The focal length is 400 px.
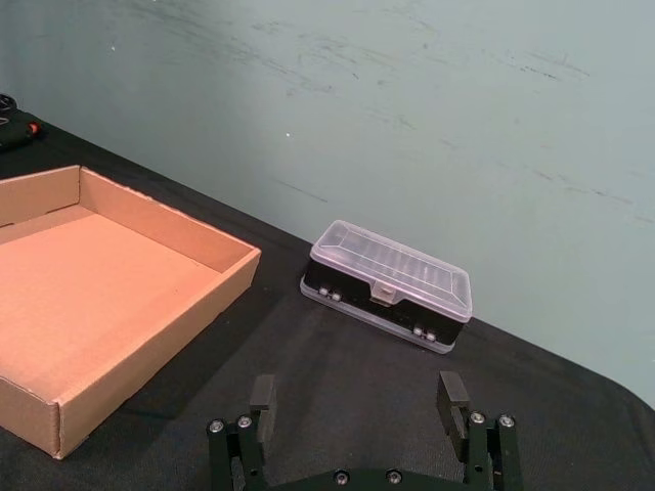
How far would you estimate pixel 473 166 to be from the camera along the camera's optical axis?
0.639 meters

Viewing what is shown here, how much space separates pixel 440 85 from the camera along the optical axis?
61.3 centimetres

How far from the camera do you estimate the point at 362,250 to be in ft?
1.294

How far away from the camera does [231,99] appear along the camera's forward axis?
738 mm

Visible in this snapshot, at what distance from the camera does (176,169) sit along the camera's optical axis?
0.836 meters

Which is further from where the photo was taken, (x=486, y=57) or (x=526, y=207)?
(x=526, y=207)

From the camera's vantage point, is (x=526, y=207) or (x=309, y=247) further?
(x=526, y=207)

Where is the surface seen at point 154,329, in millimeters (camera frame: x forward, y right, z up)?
(233, -100, -49)

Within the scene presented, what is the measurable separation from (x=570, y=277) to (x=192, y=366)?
0.613m

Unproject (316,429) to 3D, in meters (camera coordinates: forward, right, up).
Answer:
(0.263, -0.007, -0.120)

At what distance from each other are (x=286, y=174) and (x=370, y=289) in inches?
17.49

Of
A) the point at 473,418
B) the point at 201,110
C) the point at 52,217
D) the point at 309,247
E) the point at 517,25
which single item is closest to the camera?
the point at 473,418

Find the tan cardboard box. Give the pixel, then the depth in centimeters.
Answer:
(113, 297), 30.0 centimeters

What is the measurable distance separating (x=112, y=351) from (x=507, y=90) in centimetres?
59.7

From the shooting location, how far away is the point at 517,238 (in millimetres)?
655

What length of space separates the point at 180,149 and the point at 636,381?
0.929 m

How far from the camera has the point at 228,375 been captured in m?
0.277

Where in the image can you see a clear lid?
(389, 286)

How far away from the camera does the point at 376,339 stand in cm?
36.3
